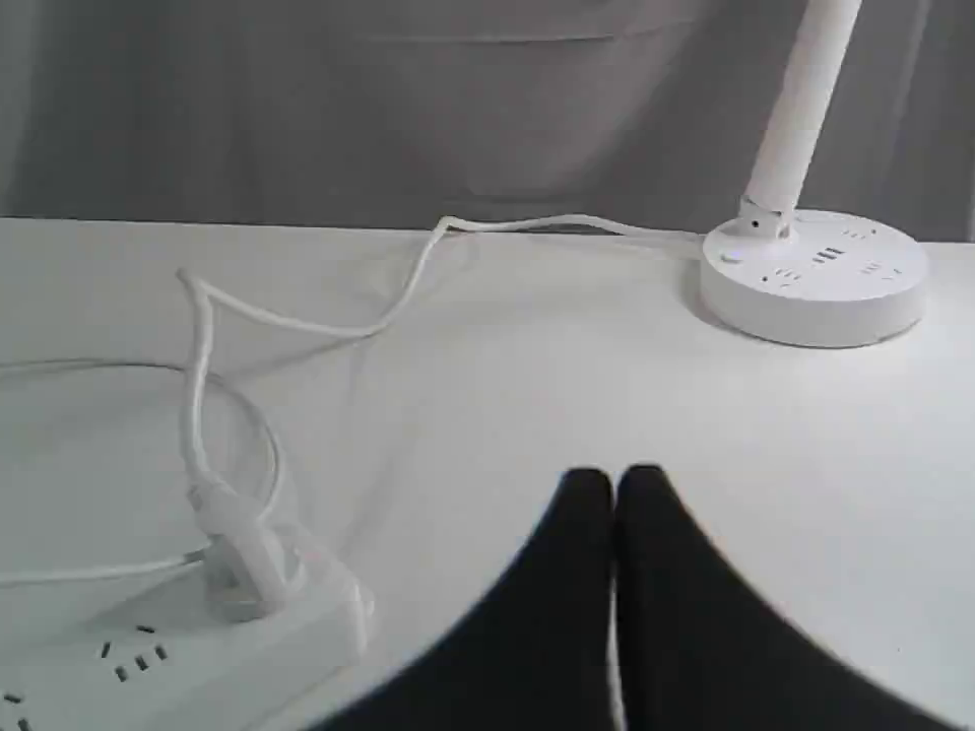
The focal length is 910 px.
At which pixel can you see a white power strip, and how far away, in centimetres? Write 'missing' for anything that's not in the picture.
(x=166, y=650), 30.9cm
